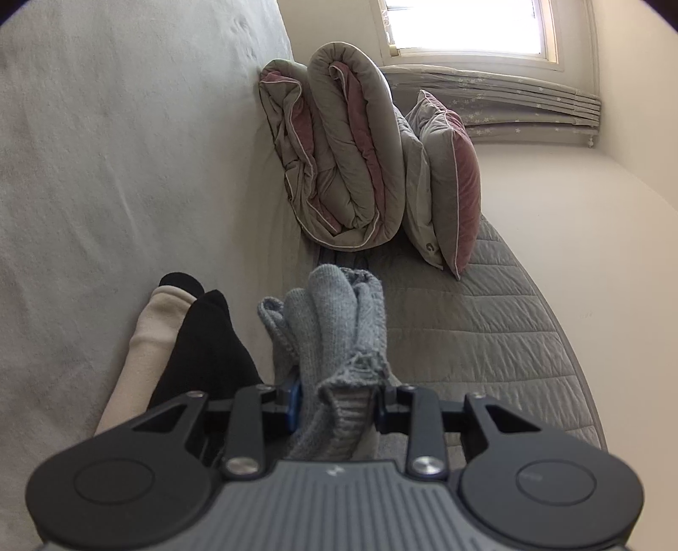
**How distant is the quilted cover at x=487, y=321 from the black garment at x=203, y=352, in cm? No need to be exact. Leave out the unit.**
69

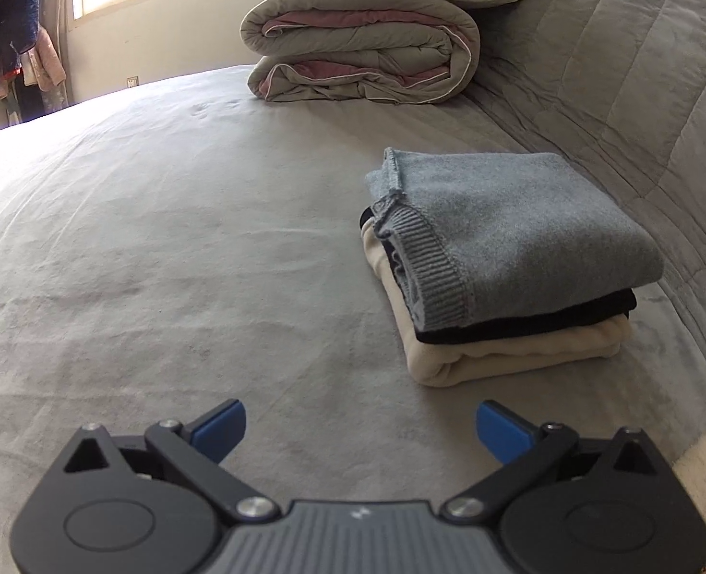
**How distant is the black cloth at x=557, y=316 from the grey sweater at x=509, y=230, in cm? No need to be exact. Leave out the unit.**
7

